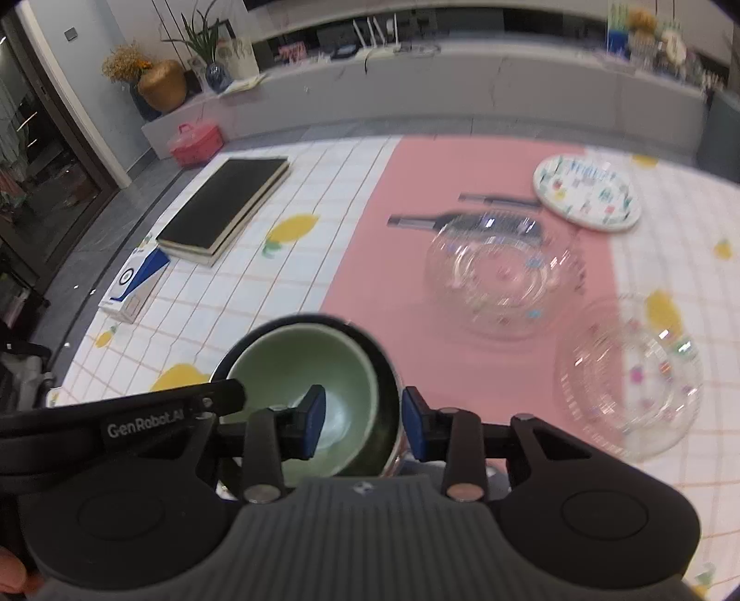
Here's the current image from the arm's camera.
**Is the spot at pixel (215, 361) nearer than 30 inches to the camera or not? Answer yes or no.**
Yes

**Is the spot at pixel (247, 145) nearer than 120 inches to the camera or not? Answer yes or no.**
Yes

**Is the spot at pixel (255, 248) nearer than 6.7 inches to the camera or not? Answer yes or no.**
No

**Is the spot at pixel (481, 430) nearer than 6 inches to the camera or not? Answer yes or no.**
Yes

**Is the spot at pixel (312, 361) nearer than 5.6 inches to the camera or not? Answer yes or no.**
No

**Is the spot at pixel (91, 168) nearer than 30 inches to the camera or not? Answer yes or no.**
No

